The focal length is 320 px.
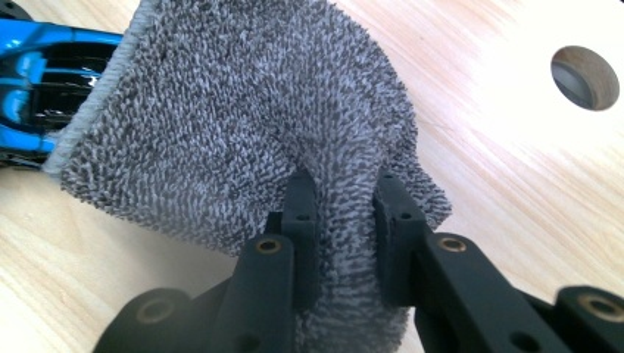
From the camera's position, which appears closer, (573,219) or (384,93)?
(384,93)

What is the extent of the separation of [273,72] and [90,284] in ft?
0.394

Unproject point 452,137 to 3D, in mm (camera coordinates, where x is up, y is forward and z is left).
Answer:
(23, 182, -81)

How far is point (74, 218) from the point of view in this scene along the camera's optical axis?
5.64 inches

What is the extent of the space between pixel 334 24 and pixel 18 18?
0.474 ft

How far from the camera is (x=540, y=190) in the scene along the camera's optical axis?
181mm

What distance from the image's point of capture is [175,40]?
0.099 metres

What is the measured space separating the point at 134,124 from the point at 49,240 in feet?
0.295

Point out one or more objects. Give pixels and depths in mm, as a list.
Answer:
- counter (585, 78): 228 mm
- car (44, 66): 136 mm

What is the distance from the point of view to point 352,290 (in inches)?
3.19

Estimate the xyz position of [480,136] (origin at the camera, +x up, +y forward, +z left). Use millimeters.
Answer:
(24, 185, -99)

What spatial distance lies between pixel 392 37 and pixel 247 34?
0.121m

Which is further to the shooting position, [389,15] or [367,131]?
[389,15]

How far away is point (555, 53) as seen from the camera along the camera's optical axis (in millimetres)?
211

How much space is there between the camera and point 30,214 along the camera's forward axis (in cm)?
14.1

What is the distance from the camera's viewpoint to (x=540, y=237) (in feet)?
0.567

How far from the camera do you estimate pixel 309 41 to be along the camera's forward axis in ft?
0.343

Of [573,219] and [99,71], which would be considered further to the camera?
[573,219]
